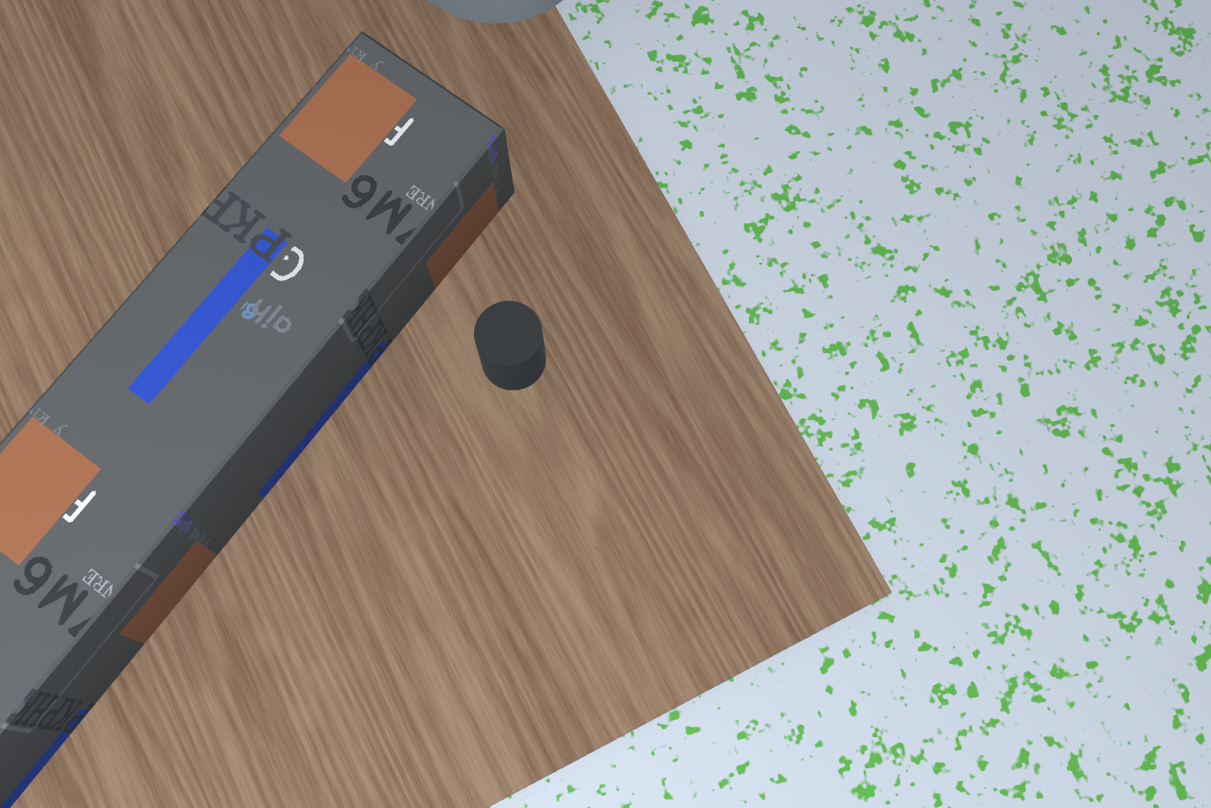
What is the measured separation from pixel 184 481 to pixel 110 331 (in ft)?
0.133

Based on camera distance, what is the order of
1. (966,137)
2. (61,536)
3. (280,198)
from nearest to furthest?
(61,536)
(280,198)
(966,137)

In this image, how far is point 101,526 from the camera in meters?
0.326

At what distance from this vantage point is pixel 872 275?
385 mm

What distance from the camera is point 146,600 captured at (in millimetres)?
340

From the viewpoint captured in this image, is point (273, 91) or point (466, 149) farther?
point (273, 91)

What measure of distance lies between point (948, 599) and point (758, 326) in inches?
3.30

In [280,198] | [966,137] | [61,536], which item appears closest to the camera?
[61,536]

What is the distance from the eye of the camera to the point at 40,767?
0.348m

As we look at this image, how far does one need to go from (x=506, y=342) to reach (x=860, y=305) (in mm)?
95

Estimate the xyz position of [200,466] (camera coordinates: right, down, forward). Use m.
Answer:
(-0.091, 0.014, 0.330)

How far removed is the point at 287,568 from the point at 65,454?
0.200 ft

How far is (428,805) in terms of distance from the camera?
0.348 metres

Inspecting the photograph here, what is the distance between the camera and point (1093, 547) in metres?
0.366

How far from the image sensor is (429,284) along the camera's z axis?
1.232 ft

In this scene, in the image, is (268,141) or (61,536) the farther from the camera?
(268,141)

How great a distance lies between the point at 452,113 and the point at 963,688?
18.6 centimetres

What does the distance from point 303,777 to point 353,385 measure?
0.097 metres

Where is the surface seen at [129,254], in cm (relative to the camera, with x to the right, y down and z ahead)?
(-12.5, -3.9, 38.6)

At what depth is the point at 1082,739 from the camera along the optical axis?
35.3cm

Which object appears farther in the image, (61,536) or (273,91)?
(273,91)

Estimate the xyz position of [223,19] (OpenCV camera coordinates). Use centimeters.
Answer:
(-10.5, -10.6, 40.5)

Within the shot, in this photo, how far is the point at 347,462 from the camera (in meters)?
0.370
